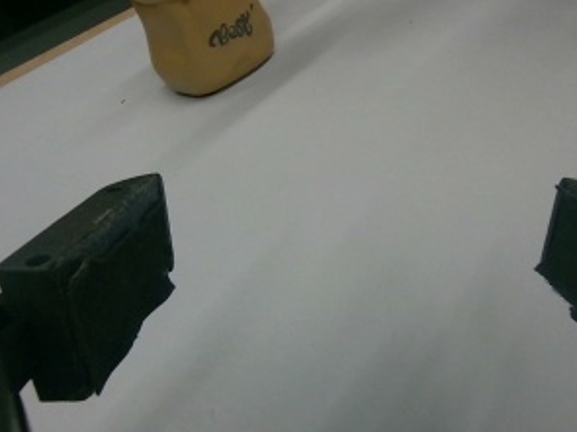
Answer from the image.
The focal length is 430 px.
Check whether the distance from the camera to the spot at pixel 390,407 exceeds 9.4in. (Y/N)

N

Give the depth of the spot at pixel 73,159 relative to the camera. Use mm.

The depth is 270mm.

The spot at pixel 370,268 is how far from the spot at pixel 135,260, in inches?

Just about 3.8in.

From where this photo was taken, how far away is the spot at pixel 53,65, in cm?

39.5cm from the camera.

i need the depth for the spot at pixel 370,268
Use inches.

Maybe 6.3in.

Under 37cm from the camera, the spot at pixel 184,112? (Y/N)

Y

